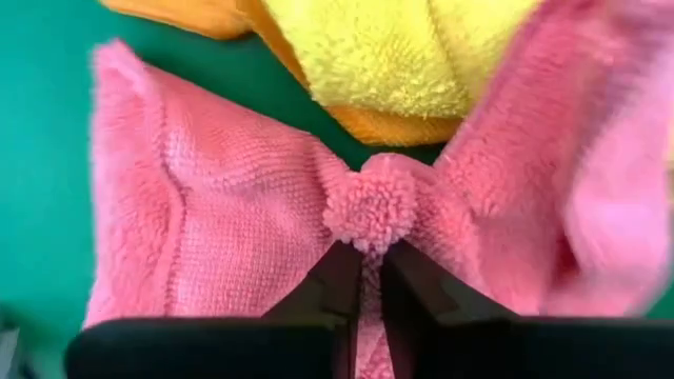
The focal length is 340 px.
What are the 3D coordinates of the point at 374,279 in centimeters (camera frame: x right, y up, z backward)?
(1.0, -2.4, -9.1)

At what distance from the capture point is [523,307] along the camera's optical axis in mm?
111

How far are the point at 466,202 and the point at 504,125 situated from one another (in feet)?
0.086

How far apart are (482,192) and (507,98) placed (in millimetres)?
29

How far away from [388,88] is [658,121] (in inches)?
2.79

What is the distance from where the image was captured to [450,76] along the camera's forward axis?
0.097 metres

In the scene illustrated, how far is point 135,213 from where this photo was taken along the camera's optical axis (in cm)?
11.7

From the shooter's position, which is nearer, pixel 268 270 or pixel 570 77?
pixel 570 77

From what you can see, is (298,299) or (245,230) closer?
(298,299)

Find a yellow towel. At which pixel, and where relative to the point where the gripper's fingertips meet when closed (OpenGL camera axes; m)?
[390,53], offset (0.004, 0.055, 0.017)

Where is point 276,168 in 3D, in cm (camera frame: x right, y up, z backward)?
(-1.9, 0.7, -11.2)

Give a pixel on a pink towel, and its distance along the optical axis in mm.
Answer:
[242, 211], 117 mm

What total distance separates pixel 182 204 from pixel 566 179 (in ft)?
0.400

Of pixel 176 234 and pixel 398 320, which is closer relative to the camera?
pixel 398 320

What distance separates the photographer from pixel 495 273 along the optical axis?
0.108 m

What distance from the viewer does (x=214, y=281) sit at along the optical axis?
0.116m

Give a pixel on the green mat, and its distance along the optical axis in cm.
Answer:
(43,137), 13.1 cm

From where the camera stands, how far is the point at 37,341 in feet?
0.507

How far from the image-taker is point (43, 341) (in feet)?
0.507

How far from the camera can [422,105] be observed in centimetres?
10.2
